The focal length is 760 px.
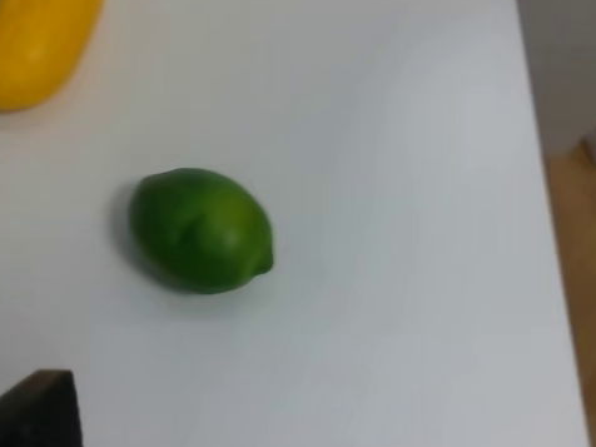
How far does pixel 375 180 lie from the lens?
51.1 centimetres

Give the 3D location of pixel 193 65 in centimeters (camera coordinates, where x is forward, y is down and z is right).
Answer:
(52.2, -10.7, -7.0)

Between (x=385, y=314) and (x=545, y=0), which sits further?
(x=545, y=0)

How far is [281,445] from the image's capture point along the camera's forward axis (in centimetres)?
43.0

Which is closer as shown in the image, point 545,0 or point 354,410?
point 354,410

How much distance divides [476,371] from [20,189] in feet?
0.97

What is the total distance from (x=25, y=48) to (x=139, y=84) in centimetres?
7.9

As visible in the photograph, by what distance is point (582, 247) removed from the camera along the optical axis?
50.51 inches

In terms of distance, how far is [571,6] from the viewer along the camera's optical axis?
0.90 metres

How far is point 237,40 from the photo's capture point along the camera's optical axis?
0.54 m

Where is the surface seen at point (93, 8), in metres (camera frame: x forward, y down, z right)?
(0.487, -0.134, -0.127)

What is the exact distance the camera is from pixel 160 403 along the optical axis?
42.7 centimetres

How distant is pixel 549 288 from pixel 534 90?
2.130 feet

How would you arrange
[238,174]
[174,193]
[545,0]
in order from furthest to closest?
[545,0], [238,174], [174,193]

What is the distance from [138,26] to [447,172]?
0.23 m

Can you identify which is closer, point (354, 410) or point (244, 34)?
point (354, 410)

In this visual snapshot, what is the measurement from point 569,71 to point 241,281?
779 millimetres

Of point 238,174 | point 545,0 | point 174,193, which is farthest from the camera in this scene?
point 545,0

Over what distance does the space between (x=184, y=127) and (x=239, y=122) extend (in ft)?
0.12

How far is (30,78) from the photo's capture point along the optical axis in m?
0.45

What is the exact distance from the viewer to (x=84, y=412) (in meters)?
0.42

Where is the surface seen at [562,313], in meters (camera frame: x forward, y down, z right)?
(0.498, 0.060, 0.175)

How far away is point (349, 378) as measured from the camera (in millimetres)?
453
